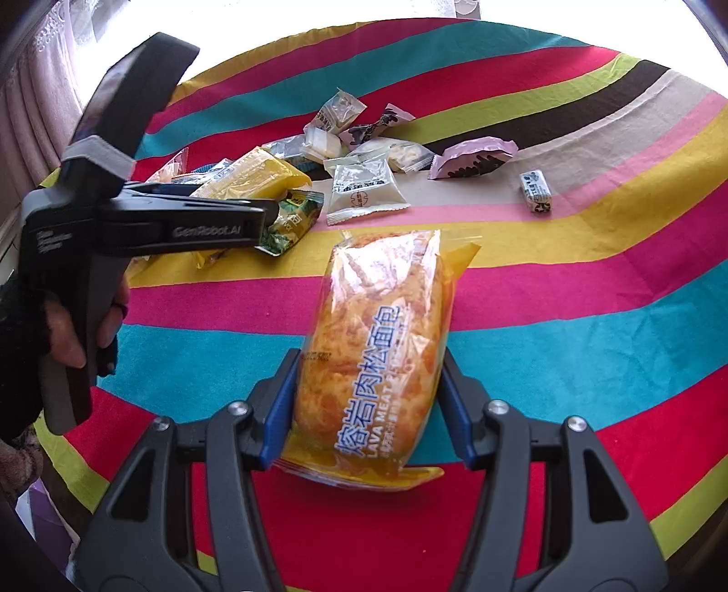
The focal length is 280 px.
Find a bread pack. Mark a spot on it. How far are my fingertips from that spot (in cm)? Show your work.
Where the fingertips would meet: at (368, 361), depth ≈ 12.9 cm
Bread pack: at (373, 345), depth ≈ 9.4 cm
Forward = object depth - fingertip depth = 9.4 - 12.9 = -3.5 cm
Right of the fingertips ≈ 0.1 cm
Down from the fingertips ≈ -1.5 cm
Straight-line distance = √(forward² + right² + down²) = √((-3.5)² + 0.1² + (-1.5)²) = 3.8 cm
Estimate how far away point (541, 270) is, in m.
0.153
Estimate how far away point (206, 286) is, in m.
0.191
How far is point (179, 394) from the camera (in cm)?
13.3
